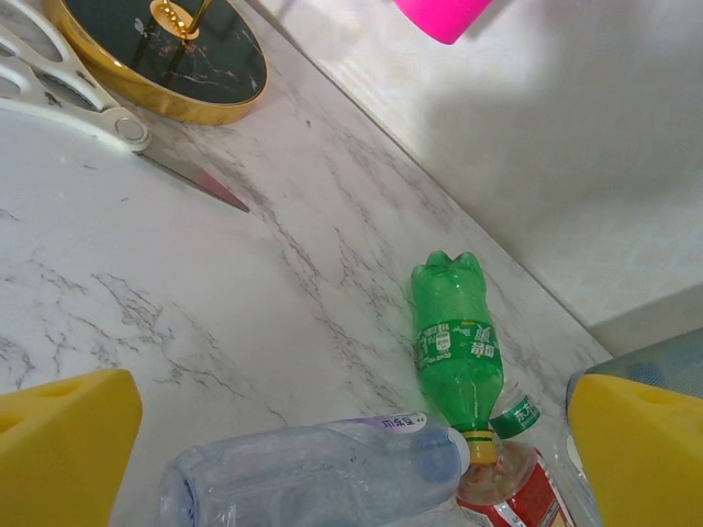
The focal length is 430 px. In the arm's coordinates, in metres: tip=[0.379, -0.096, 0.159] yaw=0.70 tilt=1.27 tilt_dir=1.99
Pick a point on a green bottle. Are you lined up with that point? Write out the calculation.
Green bottle: at (456, 340)
Going straight down, the gripper lands at: (131, 480)
Offset right in the picture ≈ 0.178 m
Offset up in the picture ≈ 0.108 m
Picture right, in the arm's axes = (cos(yaw), sin(yaw)) = (cos(0.70), sin(0.70)) = (0.765, 0.644)
Picture up, in the arm's axes = (-sin(yaw), cos(yaw)) = (-0.644, 0.765)
Move = offset right * picture right + offset up * picture up = 0.178 * (0.765, 0.644) + 0.108 * (-0.644, 0.765) = (0.067, 0.197) m
New position = tip + move = (0.379, -0.096) + (0.067, 0.197) = (0.446, 0.101) m
Length of the move = sqrt(0.067^2 + 0.197^2) = 0.208 m
Lined up (within 0.02 m)? 0.208 >= 0.02, so no
